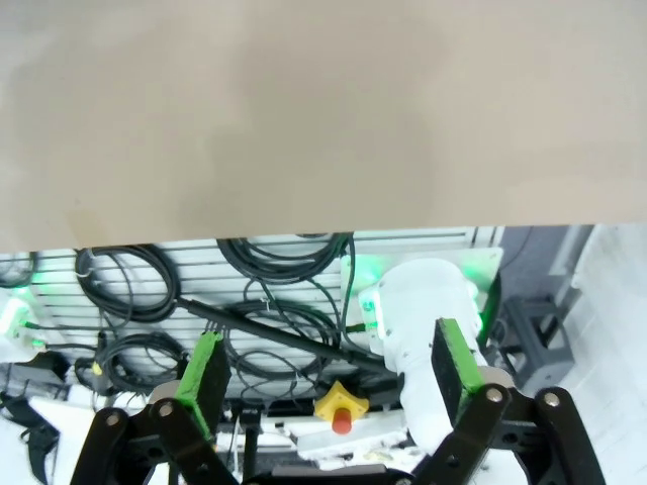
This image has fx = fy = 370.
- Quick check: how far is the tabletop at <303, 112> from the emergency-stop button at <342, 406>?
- Around 57 cm, point to point.
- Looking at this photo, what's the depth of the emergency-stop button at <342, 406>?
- Roughly 66 cm from the viewpoint.
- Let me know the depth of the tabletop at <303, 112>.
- Roughly 24 cm from the viewpoint.
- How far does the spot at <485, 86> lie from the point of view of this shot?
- About 23 cm from the camera.
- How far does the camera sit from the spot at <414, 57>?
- Estimated at 21 cm.
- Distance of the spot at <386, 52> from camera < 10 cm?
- No.
